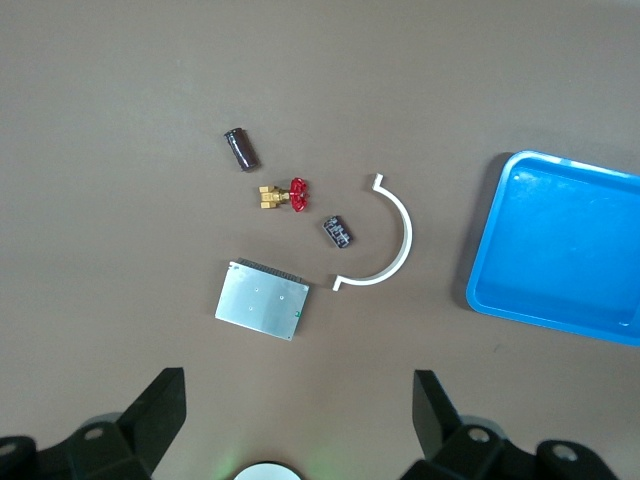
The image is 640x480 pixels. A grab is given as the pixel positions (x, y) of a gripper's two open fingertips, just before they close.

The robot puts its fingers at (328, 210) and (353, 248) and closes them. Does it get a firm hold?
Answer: Yes

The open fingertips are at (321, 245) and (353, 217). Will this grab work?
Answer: Yes

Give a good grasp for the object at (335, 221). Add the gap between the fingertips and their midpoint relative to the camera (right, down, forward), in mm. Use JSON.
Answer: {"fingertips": [[325, 239], [349, 223]], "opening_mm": 47, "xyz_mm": [23, -20, 627]}

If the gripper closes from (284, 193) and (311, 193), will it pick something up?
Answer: Yes

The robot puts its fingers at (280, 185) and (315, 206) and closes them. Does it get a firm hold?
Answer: No

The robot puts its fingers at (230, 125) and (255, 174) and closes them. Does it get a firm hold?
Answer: Yes

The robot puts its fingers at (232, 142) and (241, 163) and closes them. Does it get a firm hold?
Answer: No

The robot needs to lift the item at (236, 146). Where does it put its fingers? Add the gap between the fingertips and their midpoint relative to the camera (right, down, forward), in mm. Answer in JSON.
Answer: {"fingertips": [[230, 156], [255, 144]], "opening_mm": 44, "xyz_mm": [-125, -146, 604]}

